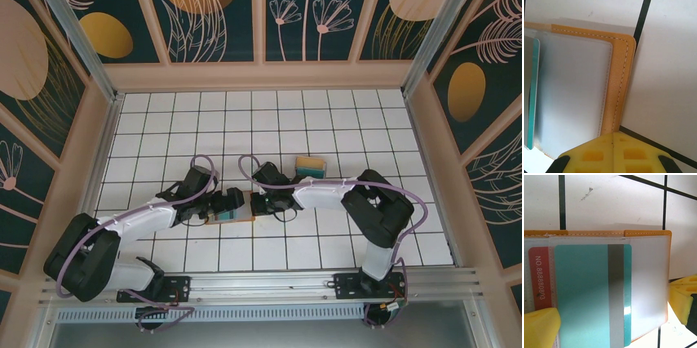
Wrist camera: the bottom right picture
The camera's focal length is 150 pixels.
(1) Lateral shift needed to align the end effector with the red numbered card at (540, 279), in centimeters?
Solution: Estimate: 5.3 centimeters to the left.
